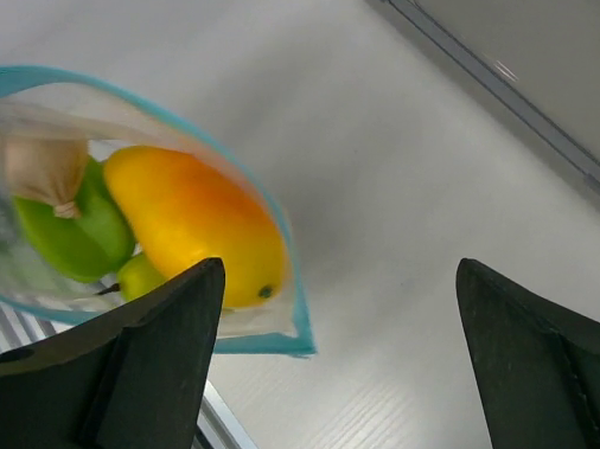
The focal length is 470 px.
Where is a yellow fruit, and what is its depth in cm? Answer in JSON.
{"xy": [187, 213], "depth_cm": 20.6}
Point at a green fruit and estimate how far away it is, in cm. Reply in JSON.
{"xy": [87, 247], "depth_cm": 21.5}
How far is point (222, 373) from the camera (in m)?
0.366
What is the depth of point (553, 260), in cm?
34.6
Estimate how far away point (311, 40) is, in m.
0.436
